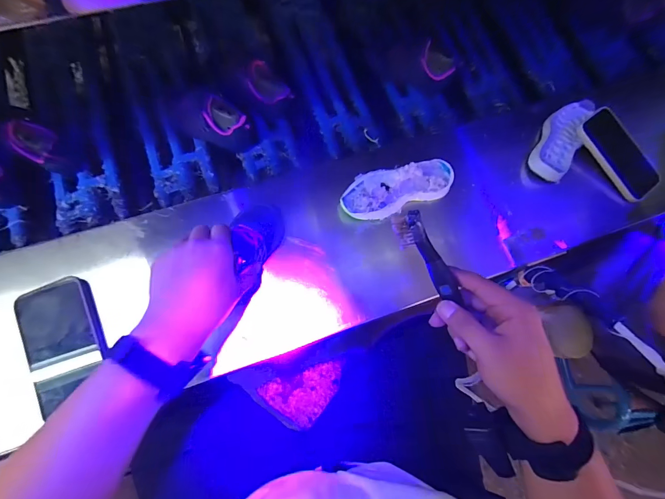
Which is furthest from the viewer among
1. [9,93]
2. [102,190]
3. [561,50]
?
[561,50]

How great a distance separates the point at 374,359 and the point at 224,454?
28.8cm

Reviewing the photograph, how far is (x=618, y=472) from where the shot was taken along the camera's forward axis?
1.102m

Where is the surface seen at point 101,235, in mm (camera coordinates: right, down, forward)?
(-320, -19, 484)

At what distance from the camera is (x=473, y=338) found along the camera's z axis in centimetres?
32.1

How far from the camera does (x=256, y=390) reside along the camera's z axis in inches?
43.47

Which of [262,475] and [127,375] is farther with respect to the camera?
[262,475]

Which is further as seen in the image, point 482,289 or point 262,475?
point 262,475

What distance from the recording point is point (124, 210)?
1.738ft

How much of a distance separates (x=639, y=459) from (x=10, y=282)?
1577 millimetres

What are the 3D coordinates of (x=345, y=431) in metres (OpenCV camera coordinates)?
(0.023, 0.310, 0.594)

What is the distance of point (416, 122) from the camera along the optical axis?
654 millimetres

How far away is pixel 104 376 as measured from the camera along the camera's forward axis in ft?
0.947

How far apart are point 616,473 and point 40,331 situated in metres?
1.571

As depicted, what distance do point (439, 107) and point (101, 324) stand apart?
64.7 cm

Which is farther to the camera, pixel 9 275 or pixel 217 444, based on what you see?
pixel 217 444

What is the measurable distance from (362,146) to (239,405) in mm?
487

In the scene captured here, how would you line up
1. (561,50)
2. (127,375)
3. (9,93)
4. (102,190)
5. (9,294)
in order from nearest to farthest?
(127,375)
(9,294)
(102,190)
(9,93)
(561,50)

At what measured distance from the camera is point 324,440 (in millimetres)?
591

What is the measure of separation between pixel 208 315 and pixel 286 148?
0.344 metres

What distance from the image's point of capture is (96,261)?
1.553ft

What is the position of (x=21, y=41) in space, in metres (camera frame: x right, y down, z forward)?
(-0.541, -0.361, 0.606)

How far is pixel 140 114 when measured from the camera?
1.911 ft
